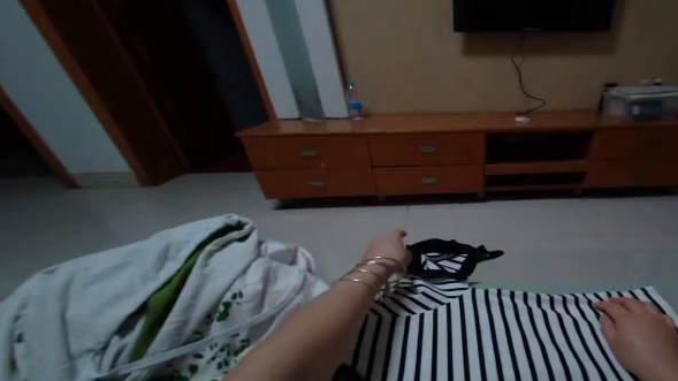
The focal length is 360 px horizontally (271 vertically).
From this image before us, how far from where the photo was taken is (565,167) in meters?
1.50

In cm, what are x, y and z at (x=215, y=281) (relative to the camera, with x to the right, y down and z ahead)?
(-13.3, 14.1, 47.1)

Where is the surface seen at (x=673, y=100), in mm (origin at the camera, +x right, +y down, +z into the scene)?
(1504, -586, 1338)

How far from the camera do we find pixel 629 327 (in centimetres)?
29.0

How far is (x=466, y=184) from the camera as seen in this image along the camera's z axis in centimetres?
164.5

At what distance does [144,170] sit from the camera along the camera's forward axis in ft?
9.36

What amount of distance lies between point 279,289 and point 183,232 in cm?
17.1

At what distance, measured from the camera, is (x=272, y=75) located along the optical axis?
77.96 inches

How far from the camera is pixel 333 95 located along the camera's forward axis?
1.95 m

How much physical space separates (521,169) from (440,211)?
1.737 feet

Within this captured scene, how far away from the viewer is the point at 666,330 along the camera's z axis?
27.3cm

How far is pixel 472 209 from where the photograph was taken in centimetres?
183.5

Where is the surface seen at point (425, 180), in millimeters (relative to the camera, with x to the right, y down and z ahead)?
(391, -68, 1650)

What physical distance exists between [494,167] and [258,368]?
5.131ft

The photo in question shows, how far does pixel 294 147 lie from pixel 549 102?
1314 millimetres

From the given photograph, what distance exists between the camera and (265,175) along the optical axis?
76.12 inches
